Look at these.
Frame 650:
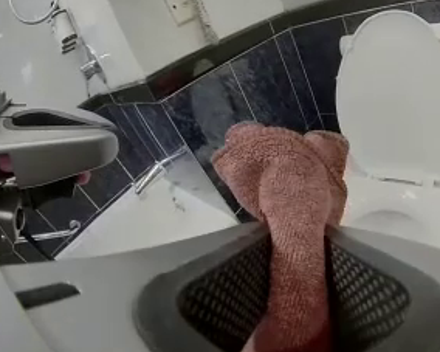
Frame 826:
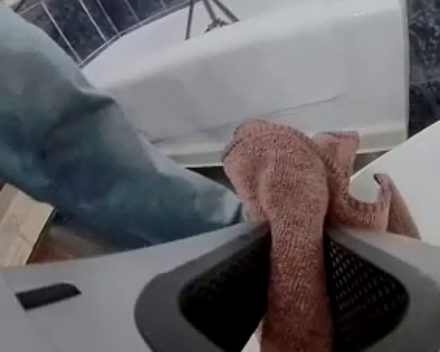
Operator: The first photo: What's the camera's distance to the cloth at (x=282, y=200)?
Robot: 10.4 centimeters
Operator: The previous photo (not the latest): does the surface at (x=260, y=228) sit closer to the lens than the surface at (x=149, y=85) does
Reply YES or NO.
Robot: YES
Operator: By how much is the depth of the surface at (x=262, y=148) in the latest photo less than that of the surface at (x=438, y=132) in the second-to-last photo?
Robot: 27.3 centimeters
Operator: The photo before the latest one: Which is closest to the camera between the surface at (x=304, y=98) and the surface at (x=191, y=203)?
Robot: the surface at (x=304, y=98)
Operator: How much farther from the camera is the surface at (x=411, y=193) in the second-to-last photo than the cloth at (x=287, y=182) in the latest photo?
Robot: 37.6 centimeters
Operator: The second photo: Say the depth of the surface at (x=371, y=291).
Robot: 6.9 centimeters
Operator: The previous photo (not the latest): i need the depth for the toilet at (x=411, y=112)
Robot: 41.7 centimeters
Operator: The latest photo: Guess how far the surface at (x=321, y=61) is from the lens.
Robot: 38.8 centimeters
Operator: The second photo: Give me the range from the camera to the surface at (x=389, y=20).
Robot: 26.1 centimeters
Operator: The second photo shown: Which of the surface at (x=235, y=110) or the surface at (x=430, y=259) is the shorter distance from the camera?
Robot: the surface at (x=430, y=259)
